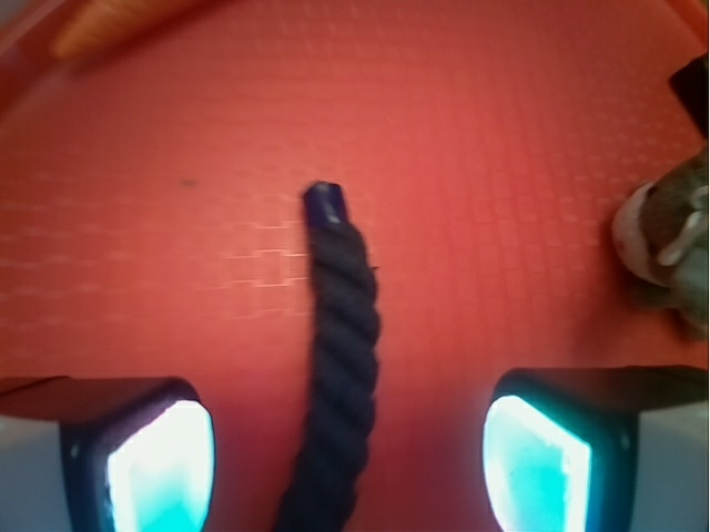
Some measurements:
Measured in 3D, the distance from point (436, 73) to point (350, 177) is 50mm.
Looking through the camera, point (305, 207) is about 107mm away.
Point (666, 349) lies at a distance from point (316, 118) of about 147mm.
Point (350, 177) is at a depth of 113mm.
